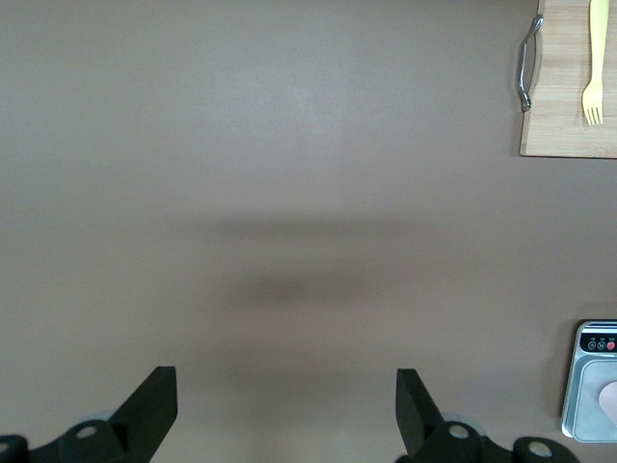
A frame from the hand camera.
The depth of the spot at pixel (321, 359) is 23.2 inches.
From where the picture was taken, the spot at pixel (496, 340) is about 23.1 inches away.
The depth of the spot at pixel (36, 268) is 21.7 inches.
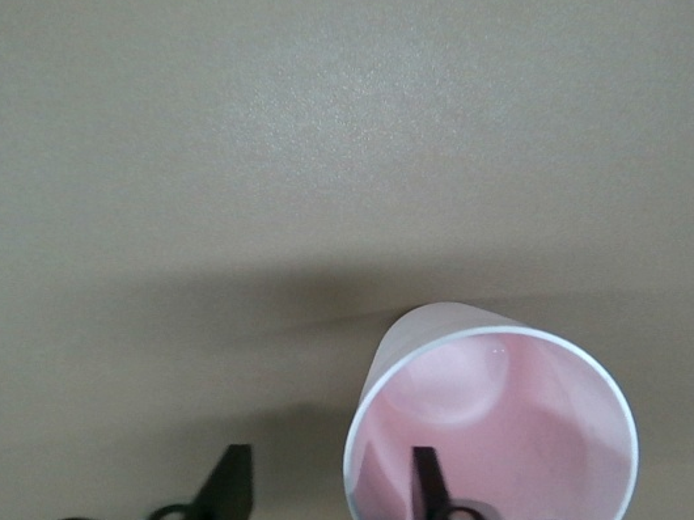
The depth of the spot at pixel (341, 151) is 7.9 inches.
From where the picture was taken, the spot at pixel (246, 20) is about 7.7 inches away.
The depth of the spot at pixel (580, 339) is 8.1 inches.
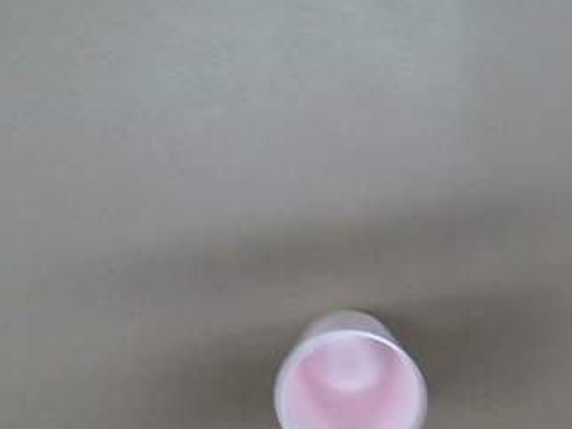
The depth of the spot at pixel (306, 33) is 16.2 inches.
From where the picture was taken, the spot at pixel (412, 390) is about 14.4 inches away.
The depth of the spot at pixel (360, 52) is 16.2 inches.
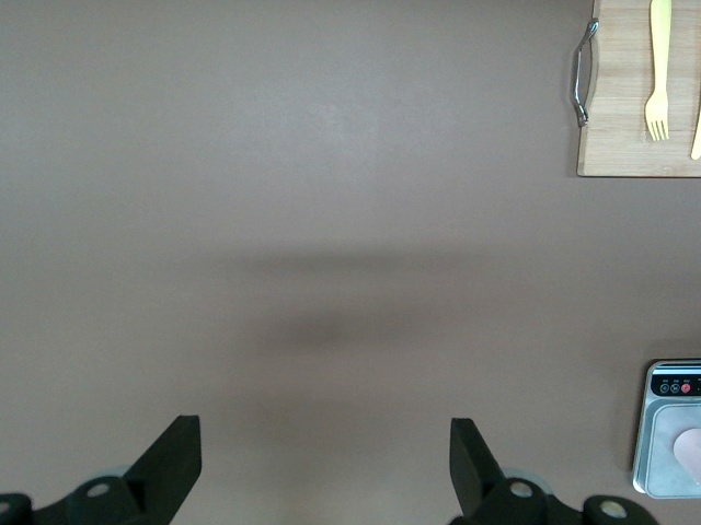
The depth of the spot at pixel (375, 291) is 22.0 inches.
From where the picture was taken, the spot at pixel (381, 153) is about 20.6 inches away.
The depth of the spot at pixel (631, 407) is 23.5 inches.
